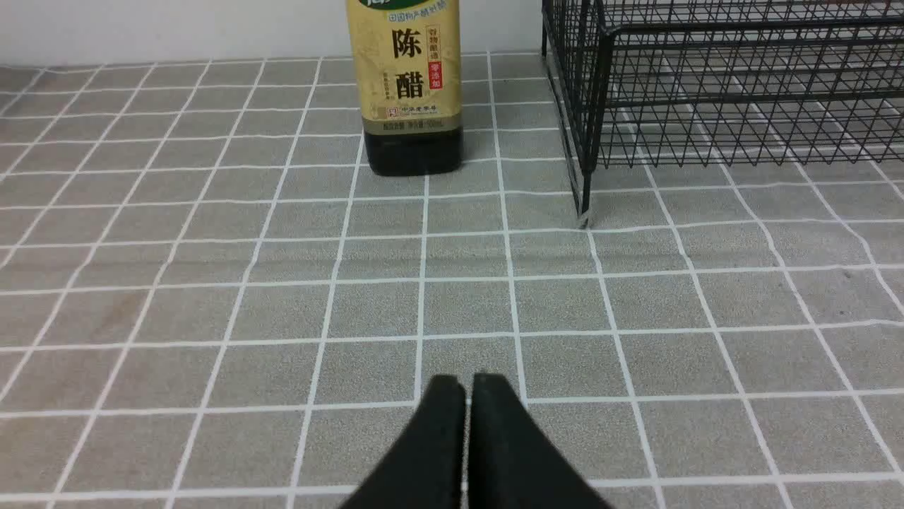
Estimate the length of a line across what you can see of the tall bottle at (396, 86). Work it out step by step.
Real size: about 6.0 cm
Endpoints: (359, 88), (460, 85)
Size in the image = sqrt((460 - 359)^2 + (88 - 85)^2) = 101 px
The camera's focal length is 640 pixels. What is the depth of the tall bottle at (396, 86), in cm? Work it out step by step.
Distance from the camera = focal length * real size / size in the image = 640 * 6.0 / 101 = 38.0 cm
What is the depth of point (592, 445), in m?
0.27
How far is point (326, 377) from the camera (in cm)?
29.4
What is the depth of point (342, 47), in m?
0.55
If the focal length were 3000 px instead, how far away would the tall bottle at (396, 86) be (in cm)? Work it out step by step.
Distance from the camera = focal length * real size / size in the image = 3000 * 6.0 / 101 = 178.2 cm
